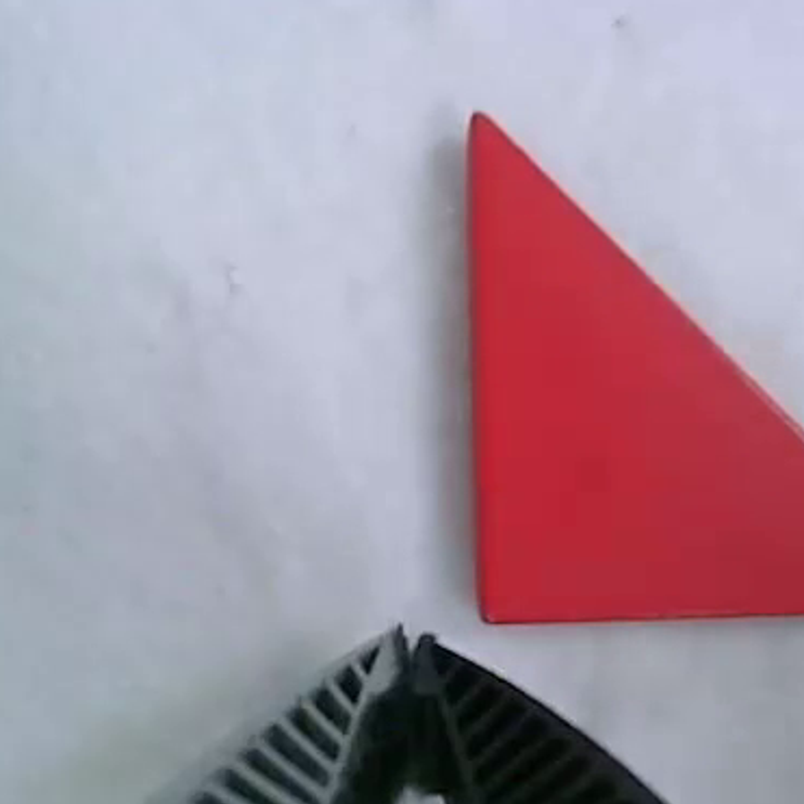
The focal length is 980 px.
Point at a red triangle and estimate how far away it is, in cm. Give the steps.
Location: (649, 490)
Edges: (481, 601), (725, 355)
Span in pixels = √((725 - 481)² + (601 - 355)²) = 346 px
Actual span ≈ 4.5 cm
Depth = focal length × actual span / span in pixels = 980 × 4.5 / 346 = 12.7 cm
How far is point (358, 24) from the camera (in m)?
0.133
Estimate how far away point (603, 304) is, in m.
0.127
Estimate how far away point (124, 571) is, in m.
0.128
